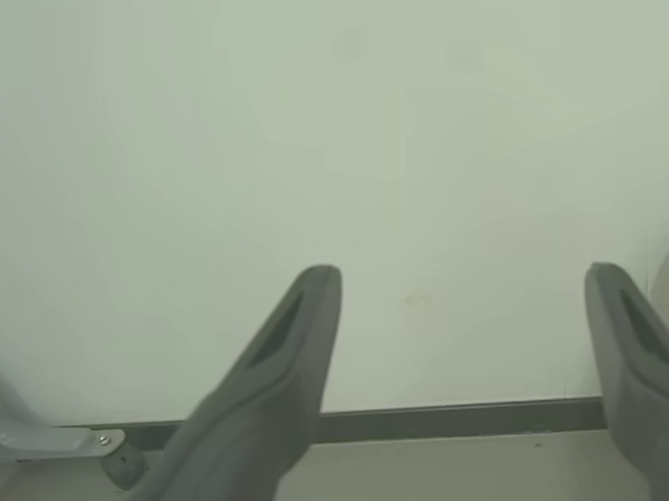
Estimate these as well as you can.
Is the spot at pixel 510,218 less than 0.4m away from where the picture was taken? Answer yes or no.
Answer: no
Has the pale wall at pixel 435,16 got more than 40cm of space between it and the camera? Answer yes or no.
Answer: yes
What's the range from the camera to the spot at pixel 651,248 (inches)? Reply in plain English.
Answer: The estimated depth of the spot at pixel 651,248 from the camera is 21.3in.
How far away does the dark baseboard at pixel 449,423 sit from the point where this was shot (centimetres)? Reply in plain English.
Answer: Seen from the camera, the dark baseboard at pixel 449,423 lies at a depth of 73.9cm.
